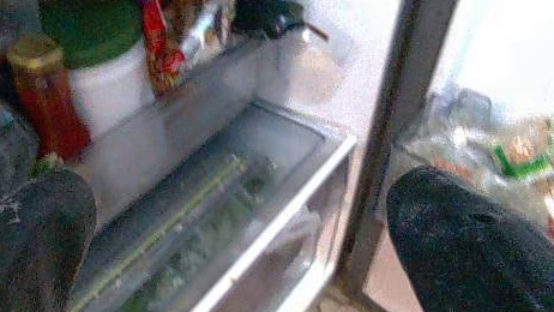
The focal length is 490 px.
Operator: For this image, determine the depth of the green lid @ (95, 30). No need to be exact. Don't use digits.
Robot: three hundred ninety-two millimetres
Operator: Looking at the green lid @ (95, 30), how wide is it? No need to be exact. Don't use digits.
Robot: seventy-four millimetres
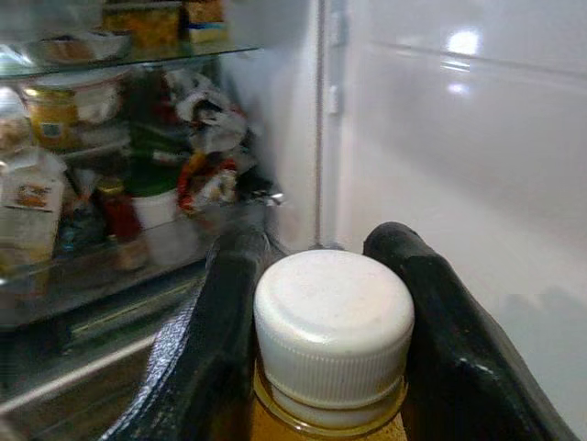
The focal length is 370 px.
Operator: For this image, determine the depth of the bottle @ (116, 204). No need to be exact. Don't use digits.
Robot: five hundred sixty-eight millimetres
Operator: Looking at the white cap @ (335, 311), how wide is it? No need to be exact. Don't use digits.
Robot: twenty-six millimetres
